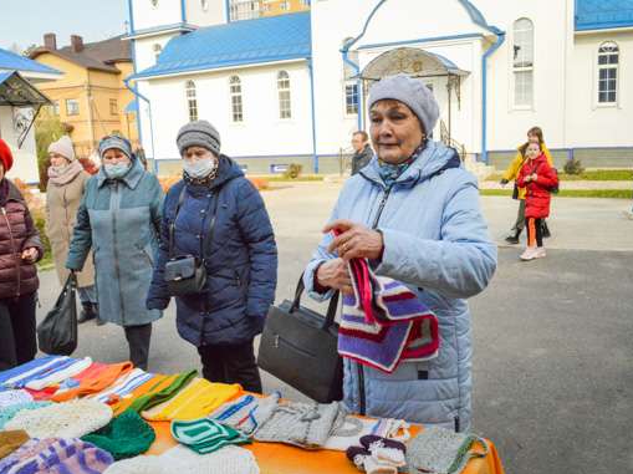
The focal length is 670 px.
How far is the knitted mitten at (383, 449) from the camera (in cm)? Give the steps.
Endpoints: (357, 447), (405, 455)
Actual size ≈ 15.9 cm
Apparent size = sqrt((405 - 357)^2 + (455 - 447)^2) = 49 px
Distance = focal length * actual size / apparent size = 670 * 15.9 / 49 = 217.4 cm
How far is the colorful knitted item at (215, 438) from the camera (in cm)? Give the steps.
Endpoints: (174, 439), (244, 433)
Actual size ≈ 25.6 cm
Apparent size = sqrt((244 - 174)^2 + (439 - 433)^2) = 70 px
Distance = focal length * actual size / apparent size = 670 * 25.6 / 70 = 245.0 cm
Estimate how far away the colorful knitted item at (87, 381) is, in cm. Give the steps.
Endpoints: (51, 399), (132, 366)
Actual size ≈ 40.6 cm
Apparent size = sqrt((132 - 51)^2 + (399 - 366)^2) = 87 px
Distance = focal length * actual size / apparent size = 670 * 40.6 / 87 = 312.7 cm
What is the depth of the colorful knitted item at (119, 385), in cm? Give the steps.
Endpoints: (91, 397), (153, 374)
Actual size ≈ 29.5 cm
Apparent size = sqrt((153 - 91)^2 + (397 - 374)^2) = 66 px
Distance = focal length * actual size / apparent size = 670 * 29.5 / 66 = 299.5 cm
